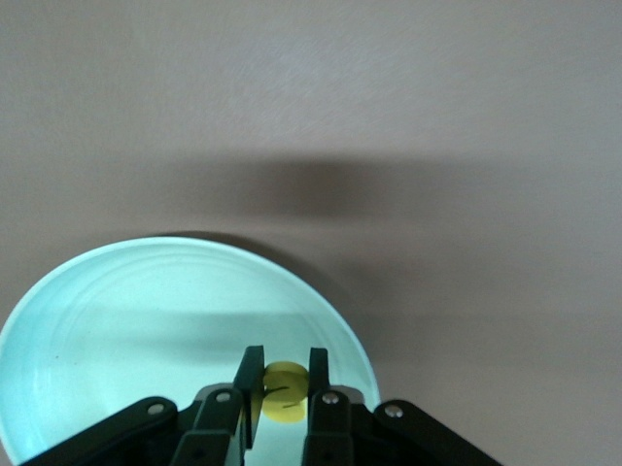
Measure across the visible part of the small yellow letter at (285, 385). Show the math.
Actual span ≈ 2.4 cm
Endpoints: (283, 423), (287, 362)
Span in pixels = √((287 - 283)² + (423 - 362)²) = 61 px
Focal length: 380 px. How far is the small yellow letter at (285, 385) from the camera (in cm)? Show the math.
Depth = focal length · actual span / span in pixels = 380 · 2.4 / 61 = 15.0 cm
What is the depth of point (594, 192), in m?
0.183
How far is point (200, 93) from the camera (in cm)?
17.8
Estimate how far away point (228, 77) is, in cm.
17.6
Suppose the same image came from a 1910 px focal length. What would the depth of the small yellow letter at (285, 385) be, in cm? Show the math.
Depth = focal length · actual span / span in pixels = 1910 · 2.4 / 61 = 75.1 cm
